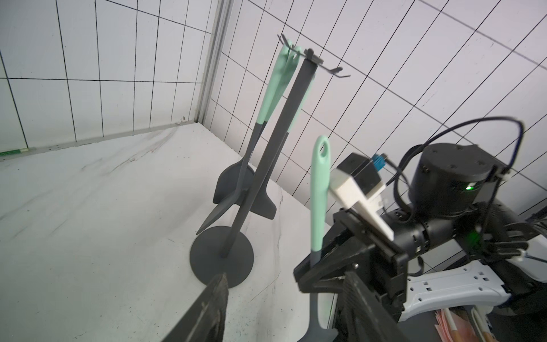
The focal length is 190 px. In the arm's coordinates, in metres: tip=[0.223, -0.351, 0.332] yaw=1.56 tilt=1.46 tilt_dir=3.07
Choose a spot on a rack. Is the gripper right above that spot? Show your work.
Rack: pixel (266, 154)
Spot straight below the gripper: below the image
Offset right in the image ≈ -0.001 m
Offset up in the image ≈ 0.203 m
Image right, in the arm's axes = (cos(yaw), sin(yaw)) = (cos(1.56), sin(1.56)) = (0.011, 1.000)
Image up, in the arm's axes = (-sin(yaw), cos(yaw)) = (-1.000, 0.011)
Move = offset right * image right + offset up * image up = -0.001 * (0.011, 1.000) + 0.203 * (-1.000, 0.011) = (-0.203, 0.001) m
Goal = tip + move = (0.223, -0.351) + (-0.203, 0.001) = (0.020, -0.350) m
Length of the move = sqrt((-0.203)^2 + 0.001^2) = 0.203 m
Lined up (within 0.02 m)? 0.203 >= 0.02, so no
